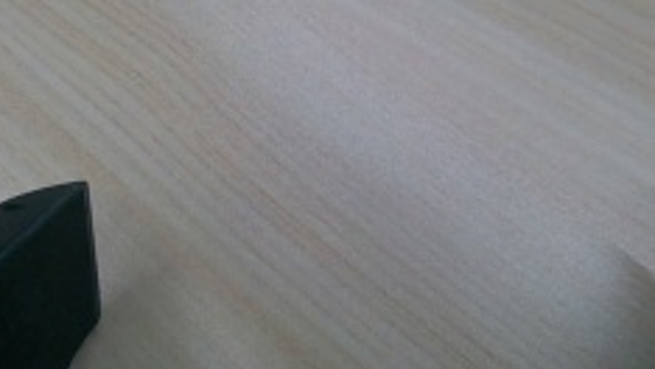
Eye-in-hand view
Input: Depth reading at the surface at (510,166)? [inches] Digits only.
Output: 4.3
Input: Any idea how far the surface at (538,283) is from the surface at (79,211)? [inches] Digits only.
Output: 2.8
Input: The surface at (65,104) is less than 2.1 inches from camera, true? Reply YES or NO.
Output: NO
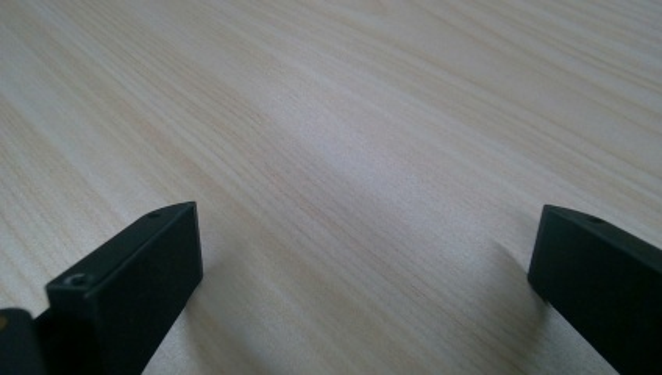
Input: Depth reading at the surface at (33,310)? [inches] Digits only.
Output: 3.3
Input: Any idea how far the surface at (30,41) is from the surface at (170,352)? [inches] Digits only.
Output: 5.6
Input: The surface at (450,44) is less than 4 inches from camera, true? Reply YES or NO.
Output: NO
